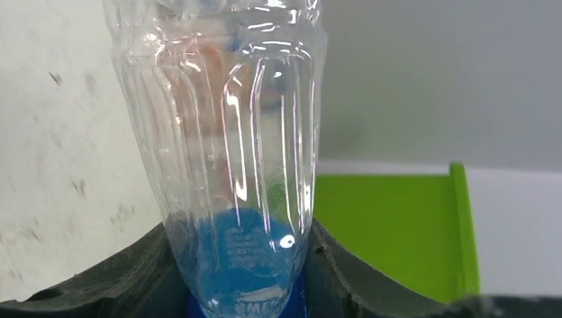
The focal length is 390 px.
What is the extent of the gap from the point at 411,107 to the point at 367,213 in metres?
0.240

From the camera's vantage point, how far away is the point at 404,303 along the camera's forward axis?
69 millimetres

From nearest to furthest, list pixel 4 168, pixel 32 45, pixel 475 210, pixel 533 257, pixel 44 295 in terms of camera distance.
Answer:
pixel 44 295, pixel 4 168, pixel 32 45, pixel 533 257, pixel 475 210

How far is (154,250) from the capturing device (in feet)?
0.326

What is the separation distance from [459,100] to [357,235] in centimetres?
31.6

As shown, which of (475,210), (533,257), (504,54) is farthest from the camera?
(475,210)

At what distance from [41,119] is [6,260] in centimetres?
11.0

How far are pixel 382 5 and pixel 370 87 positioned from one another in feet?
0.592

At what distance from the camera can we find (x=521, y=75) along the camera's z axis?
64.2cm

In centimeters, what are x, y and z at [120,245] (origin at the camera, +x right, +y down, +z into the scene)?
(-16.7, 9.0, 39.1)

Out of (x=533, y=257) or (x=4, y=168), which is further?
(x=533, y=257)

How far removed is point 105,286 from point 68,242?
0.972ft

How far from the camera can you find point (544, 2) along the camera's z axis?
522 mm

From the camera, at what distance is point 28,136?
0.286 m

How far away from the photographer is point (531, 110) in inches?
28.01

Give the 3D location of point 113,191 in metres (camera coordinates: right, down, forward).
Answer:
(-0.168, 0.033, 0.381)

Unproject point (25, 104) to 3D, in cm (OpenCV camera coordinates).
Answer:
(-19.2, -4.1, 28.3)

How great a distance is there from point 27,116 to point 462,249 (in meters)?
0.534

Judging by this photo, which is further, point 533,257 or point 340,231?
point 533,257

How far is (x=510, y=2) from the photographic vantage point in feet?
1.733

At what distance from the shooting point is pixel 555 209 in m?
0.852

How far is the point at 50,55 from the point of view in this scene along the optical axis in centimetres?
30.4

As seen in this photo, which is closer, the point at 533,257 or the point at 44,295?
the point at 44,295
